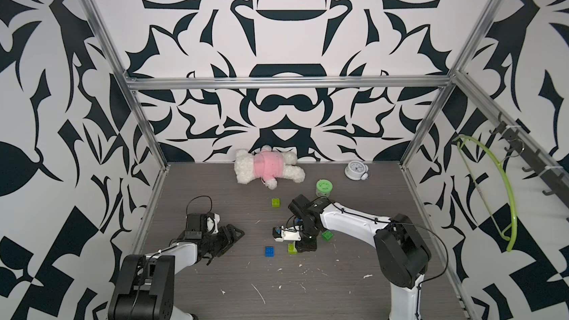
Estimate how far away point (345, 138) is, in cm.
117.7
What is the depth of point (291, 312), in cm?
81.5
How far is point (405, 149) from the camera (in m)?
1.223
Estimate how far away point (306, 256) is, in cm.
93.3
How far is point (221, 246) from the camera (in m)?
0.840
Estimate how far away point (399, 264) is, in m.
0.508
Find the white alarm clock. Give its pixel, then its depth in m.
(354, 170), 1.159 m
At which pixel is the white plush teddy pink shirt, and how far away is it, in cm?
(269, 166), 109.6 cm
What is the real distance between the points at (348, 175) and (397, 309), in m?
0.653
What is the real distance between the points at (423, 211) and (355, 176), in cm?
32.9
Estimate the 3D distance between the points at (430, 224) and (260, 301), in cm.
78.3
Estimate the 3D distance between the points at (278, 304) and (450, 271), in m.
0.661
